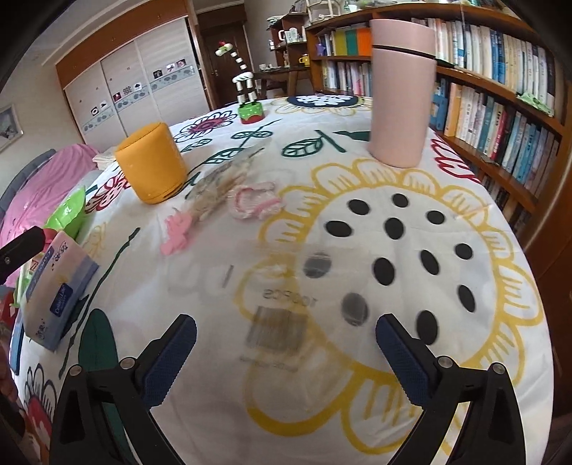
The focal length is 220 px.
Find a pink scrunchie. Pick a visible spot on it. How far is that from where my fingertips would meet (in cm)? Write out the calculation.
Where the fingertips would meet: at (289, 312), depth ≈ 12.9 cm
Pink scrunchie: at (254, 204), depth ≈ 18.4 cm
Forward = object depth − fingertip depth = 18.4 − 12.9 = 5.5 cm
Right of the fingertips ≈ -3.0 cm
Down from the fingertips ≈ -7.7 cm
Distance = √(forward² + right² + down²) = √(5.5² + (-3.0)² + (-7.7)²) = 9.9 cm
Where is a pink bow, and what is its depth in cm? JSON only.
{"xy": [177, 236], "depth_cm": 16.8}
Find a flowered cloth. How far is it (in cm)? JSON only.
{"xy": [367, 363], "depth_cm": 10.1}
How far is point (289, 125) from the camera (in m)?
0.30
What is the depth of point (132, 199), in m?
0.25
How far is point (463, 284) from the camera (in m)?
0.11
